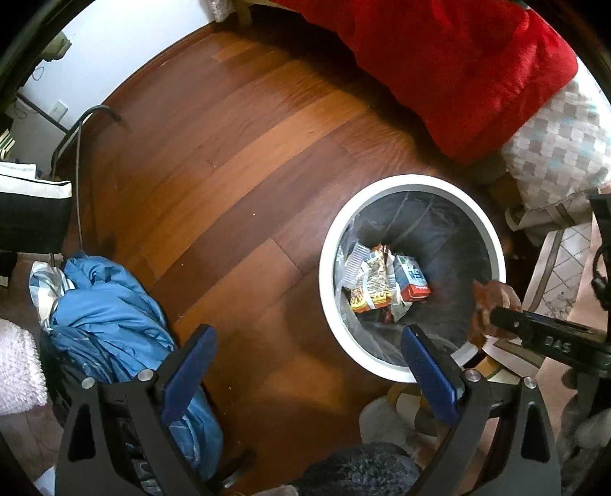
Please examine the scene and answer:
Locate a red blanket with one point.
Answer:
(458,65)

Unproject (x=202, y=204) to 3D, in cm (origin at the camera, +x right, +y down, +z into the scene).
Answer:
(-27.2, -14.3, 55.2)

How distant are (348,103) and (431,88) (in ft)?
0.89

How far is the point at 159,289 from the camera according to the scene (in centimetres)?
52.6

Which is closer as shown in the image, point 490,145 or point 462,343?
point 462,343

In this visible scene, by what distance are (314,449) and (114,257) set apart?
79.1cm

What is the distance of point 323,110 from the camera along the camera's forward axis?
57.9cm

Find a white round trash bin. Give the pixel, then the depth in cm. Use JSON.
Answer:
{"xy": [382, 187], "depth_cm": 25.7}

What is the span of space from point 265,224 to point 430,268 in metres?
0.37

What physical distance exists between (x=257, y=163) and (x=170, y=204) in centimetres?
27.0

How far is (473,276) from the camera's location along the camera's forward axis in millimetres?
284

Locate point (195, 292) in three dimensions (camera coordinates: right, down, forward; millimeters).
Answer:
(-272, 79, 522)

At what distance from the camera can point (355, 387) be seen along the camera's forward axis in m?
0.48

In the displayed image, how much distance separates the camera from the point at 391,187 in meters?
0.26

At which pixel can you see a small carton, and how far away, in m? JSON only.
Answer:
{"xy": [412, 277], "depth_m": 0.398}

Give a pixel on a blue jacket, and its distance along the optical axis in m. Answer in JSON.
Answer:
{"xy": [111, 313], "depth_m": 0.312}

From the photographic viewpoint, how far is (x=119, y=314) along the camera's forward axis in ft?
1.06

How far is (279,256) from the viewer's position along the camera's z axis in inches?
20.72

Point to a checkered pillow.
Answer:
(561, 145)

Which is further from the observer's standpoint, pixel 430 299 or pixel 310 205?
pixel 310 205

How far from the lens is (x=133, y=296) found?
1.339ft

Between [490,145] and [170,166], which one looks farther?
[170,166]
